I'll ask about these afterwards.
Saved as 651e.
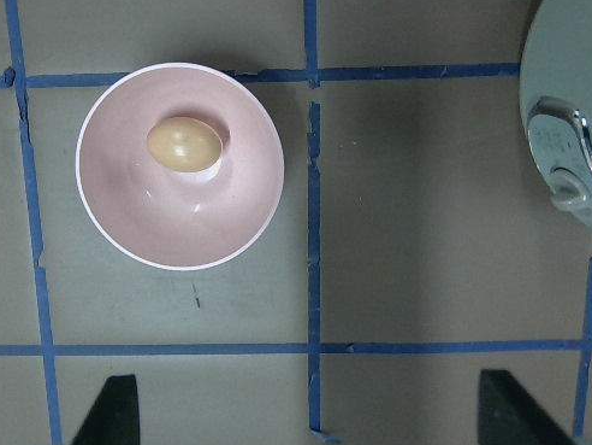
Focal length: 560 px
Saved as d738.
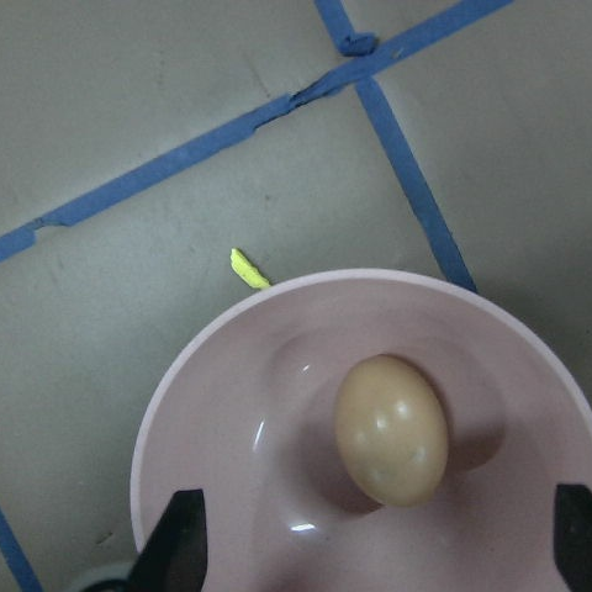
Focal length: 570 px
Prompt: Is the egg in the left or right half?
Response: Right

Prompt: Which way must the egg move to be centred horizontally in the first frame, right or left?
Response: Right

